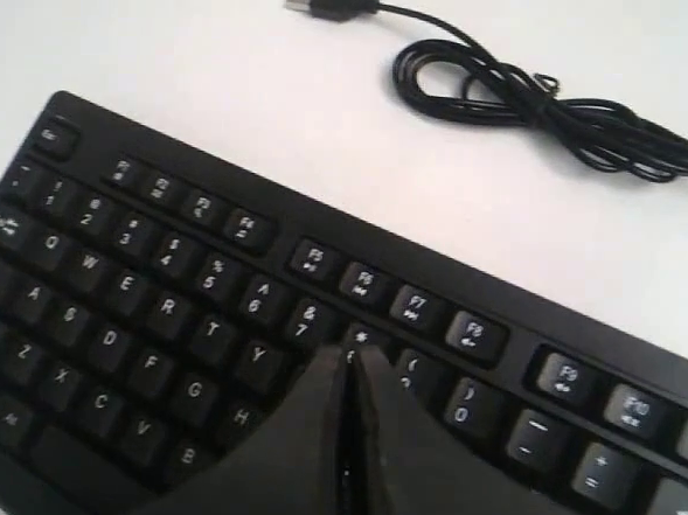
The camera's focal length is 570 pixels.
I need the distance between the fingertips and the keyboard located at <157, 290>.
Options: 11.1cm | 2.3cm | 5.1cm | 24.1cm

11.1cm

